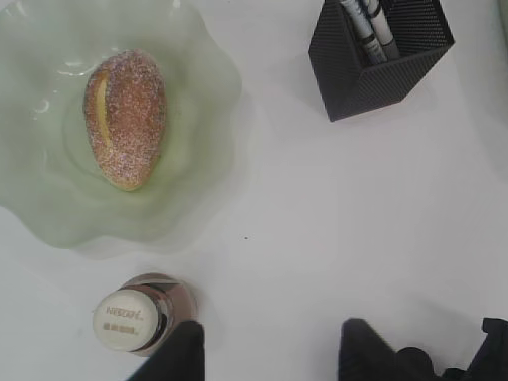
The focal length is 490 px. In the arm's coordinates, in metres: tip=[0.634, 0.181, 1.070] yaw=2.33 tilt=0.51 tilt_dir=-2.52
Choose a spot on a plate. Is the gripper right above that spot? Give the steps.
Plate: at (1, 151)
Spot straight below the gripper: (239, 311)
Error right in the picture ≈ -0.190 m
Error up in the picture ≈ 0.125 m
Picture right, in the arm's axes = (cos(yaw), sin(yaw)) = (cos(2.33), sin(2.33)) = (-0.688, 0.725)
Picture up, in the arm's axes = (-sin(yaw), cos(yaw)) = (-0.725, -0.688)
Move = error right · picture right + error up · picture up = -0.190 · (-0.688, 0.725) + 0.125 · (-0.725, -0.688) = (0.040, -0.224) m
Target = tip + move = (0.634, 0.181) + (0.040, -0.224) = (0.674, -0.043) m
Length of the move = √(0.040² + (-0.224)²) = 0.228 m
Lined up (within 0.02 m)? 0.228 ≥ 0.02, so no
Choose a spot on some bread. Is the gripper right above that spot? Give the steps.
Bread: at (124, 120)
Spot straight below the gripper: (239, 311)
Error right in the picture ≈ -0.092 m
Error up in the picture ≈ 0.145 m
Picture right, in the arm's axes = (cos(yaw), sin(yaw)) = (cos(2.33), sin(2.33)) = (-0.688, 0.725)
Picture up, in the arm's axes = (-sin(yaw), cos(yaw)) = (-0.725, -0.688)
Move = error right · picture right + error up · picture up = -0.092 · (-0.688, 0.725) + 0.145 · (-0.725, -0.688) = (-0.042, -0.166) m
Target = tip + move = (0.634, 0.181) + (-0.042, -0.166) = (0.592, 0.015) m
Length of the move = √((-0.042)² + (-0.166)²) = 0.171 m
Lined up (within 0.02 m)? 0.171 ≥ 0.02, so no
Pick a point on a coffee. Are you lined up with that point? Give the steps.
Coffee: at (130, 317)
Spot straight below the gripper: (239, 311)
Error right in the picture ≈ -0.061 m
Error up in the picture ≈ 0.003 m
Picture right, in the arm's axes = (cos(yaw), sin(yaw)) = (cos(2.33), sin(2.33)) = (-0.688, 0.725)
Picture up, in the arm's axes = (-sin(yaw), cos(yaw)) = (-0.725, -0.688)
Move = error right · picture right + error up · picture up = -0.061 · (-0.688, 0.725) + 0.003 · (-0.725, -0.688) = (0.040, -0.046) m
Target = tip + move = (0.634, 0.181) + (0.040, -0.046) = (0.674, 0.135) m
Length of the move = √(0.040² + (-0.046)²) = 0.061 m
Lined up (within 0.02 m)? 0.061 ≥ 0.02, so no
